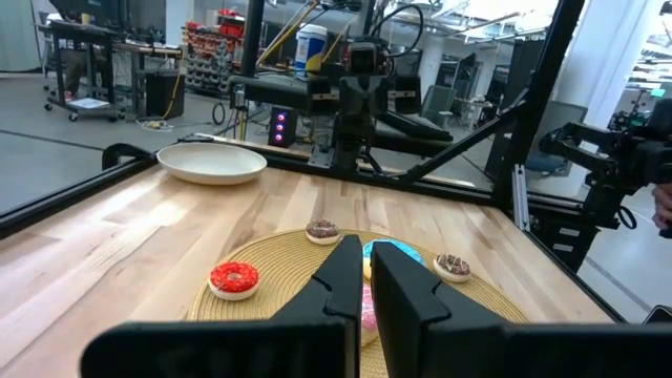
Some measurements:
Q: Depth to the red donut at pixel (234, 276), please. Answer in cm. Leave out the unit.
A: 31.3
Q: Based on the wrist camera, what up or down move of the end effector aligns it with the red donut at pixel (234, 276)? Answer in cm.
A: down: 12.4
Q: Is the red donut at pixel (234, 276) found on the right side of the jaws from the camera's view?
A: No
